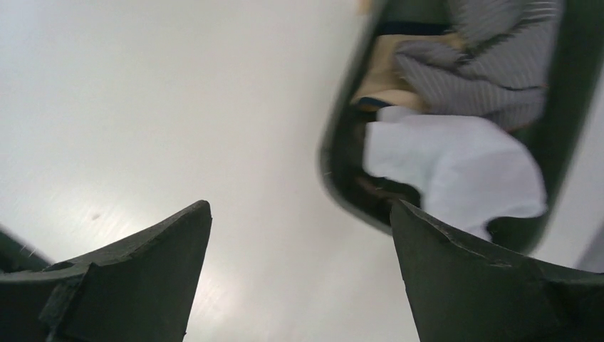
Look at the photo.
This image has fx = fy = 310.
Pushing the striped cloth at (483, 81) from its left side in the image, would it travel toward the edge or the middle of the photo? Answer: the edge
Which way, left or right, should you tell someone standing behind the camera and facing the same way to turn so the white cloth at (449, 154) is straight ahead? Answer: right
